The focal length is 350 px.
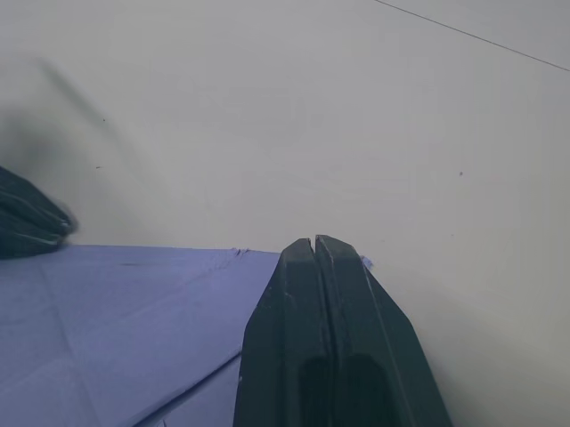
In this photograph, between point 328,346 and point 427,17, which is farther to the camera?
point 427,17

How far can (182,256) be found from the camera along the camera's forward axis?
0.115m

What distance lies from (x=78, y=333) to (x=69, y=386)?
0.015 m

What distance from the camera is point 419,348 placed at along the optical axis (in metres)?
0.062

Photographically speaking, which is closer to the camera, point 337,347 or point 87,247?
point 337,347

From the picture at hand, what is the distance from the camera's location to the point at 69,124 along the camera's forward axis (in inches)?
7.22

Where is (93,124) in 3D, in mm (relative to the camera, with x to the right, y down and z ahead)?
(-100, -45, 182)

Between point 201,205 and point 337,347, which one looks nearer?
point 337,347

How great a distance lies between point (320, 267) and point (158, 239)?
0.230ft

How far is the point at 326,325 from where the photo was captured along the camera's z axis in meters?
0.063

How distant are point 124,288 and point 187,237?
2.6cm

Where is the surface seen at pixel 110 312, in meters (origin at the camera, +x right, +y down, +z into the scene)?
(-0.052, 0.030, 0.102)

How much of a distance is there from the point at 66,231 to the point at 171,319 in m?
0.062

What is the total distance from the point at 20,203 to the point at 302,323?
0.117 m

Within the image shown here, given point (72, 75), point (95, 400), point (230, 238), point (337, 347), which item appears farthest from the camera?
point (72, 75)

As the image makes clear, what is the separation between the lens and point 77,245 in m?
0.125

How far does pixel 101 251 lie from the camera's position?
122 millimetres

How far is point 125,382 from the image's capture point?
8.8cm

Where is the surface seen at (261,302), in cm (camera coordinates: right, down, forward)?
(-0.5, 1.9, 7.1)

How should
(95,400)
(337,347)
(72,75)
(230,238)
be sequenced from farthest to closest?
(72,75)
(230,238)
(95,400)
(337,347)

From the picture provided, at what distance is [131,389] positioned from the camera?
0.086 meters

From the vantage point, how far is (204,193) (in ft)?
0.457

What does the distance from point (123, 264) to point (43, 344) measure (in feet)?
0.101
